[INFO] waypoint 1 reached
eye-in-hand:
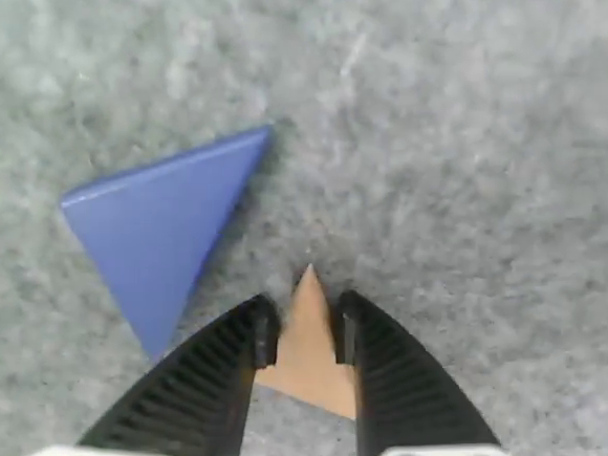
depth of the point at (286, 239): 11.4 cm
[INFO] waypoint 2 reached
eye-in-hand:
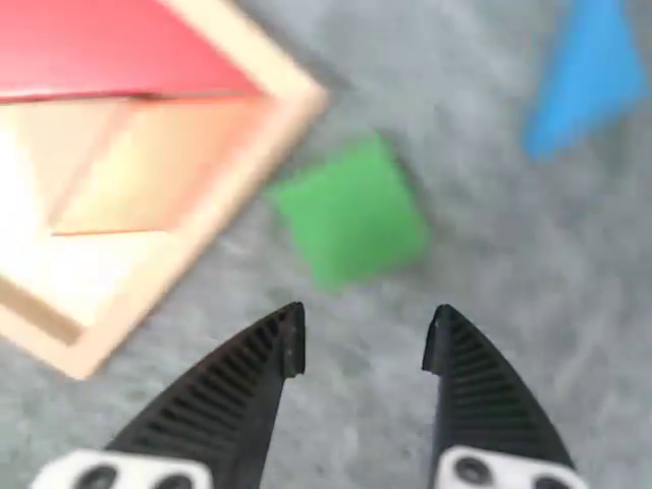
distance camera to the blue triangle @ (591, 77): 12.2 cm
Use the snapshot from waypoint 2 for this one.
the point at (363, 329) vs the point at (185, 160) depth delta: 2.8 cm
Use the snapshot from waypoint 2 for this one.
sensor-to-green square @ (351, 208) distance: 13.2 cm
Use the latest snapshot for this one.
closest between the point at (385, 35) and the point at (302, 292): the point at (385, 35)
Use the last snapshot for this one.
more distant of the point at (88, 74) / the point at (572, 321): the point at (572, 321)
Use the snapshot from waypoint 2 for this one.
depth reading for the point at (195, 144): 12.7 cm
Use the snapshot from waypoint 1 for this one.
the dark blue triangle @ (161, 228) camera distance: 10.6 cm
